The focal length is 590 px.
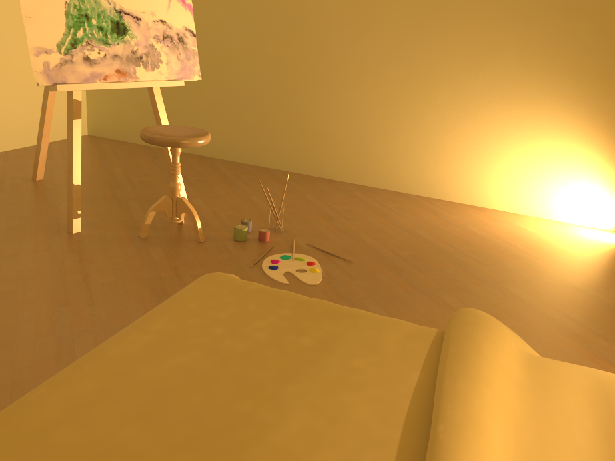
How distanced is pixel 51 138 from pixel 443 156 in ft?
10.4

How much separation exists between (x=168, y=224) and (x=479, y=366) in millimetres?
2362

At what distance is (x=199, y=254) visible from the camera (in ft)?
9.57

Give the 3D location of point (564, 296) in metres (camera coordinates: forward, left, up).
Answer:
(2.83, -1.23, -0.31)

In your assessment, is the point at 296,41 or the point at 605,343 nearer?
the point at 605,343

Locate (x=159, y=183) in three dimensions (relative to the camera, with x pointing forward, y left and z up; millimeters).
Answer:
(4028, 1008, 320)

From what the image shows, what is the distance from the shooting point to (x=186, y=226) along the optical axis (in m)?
3.28

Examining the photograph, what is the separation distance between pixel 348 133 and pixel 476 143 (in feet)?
3.02

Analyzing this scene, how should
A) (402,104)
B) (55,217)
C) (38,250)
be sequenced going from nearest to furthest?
(38,250), (55,217), (402,104)

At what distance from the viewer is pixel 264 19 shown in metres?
4.38

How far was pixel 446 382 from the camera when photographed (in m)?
1.16

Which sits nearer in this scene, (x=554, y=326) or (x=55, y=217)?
(x=554, y=326)

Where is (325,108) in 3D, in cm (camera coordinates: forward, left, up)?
(439, -13, 91)

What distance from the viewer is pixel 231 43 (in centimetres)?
453

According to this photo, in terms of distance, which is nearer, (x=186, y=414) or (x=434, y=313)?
(x=186, y=414)

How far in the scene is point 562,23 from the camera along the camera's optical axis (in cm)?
368

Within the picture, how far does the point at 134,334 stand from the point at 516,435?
2.76 feet

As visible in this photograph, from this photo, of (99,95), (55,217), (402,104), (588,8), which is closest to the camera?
(55,217)

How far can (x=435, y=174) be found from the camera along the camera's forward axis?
4232 millimetres

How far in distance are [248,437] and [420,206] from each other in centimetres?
317

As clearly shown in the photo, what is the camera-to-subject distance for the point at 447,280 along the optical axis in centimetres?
288

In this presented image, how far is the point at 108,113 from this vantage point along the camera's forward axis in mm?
5135

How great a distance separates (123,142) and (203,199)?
1.73m
